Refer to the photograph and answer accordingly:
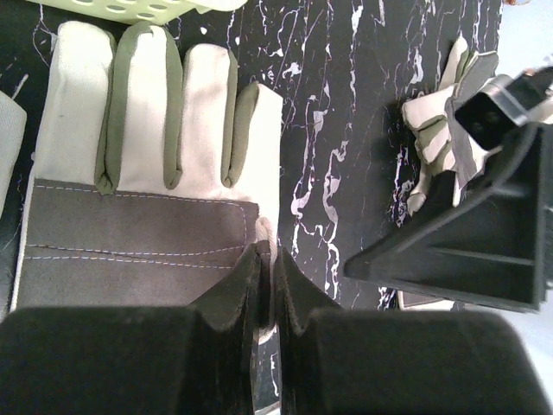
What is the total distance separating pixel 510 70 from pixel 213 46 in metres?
0.64

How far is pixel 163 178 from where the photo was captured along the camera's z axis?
0.633 feet

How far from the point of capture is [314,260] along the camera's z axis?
1.030 feet

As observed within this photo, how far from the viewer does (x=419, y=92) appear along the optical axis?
15.72 inches

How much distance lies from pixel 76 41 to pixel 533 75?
272mm

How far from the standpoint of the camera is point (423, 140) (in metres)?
0.36

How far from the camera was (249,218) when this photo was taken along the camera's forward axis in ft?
0.67

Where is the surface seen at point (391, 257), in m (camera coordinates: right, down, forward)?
(0.067, 0.026, 0.186)

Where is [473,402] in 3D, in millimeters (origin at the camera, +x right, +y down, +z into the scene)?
(18, 17, 29)

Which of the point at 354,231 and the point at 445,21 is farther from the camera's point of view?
the point at 445,21

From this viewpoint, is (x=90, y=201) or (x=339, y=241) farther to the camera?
(x=339, y=241)

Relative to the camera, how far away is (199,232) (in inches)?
7.89

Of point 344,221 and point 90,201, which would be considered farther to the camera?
point 344,221

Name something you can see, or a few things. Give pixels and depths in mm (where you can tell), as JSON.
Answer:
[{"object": "basket", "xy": [138, 7]}, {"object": "glove", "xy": [138, 216], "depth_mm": 188}]

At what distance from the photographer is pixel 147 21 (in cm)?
17.8

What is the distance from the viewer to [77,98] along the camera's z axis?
16.3cm

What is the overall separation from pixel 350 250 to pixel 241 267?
0.831 feet

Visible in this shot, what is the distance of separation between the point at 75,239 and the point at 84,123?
5.9 cm
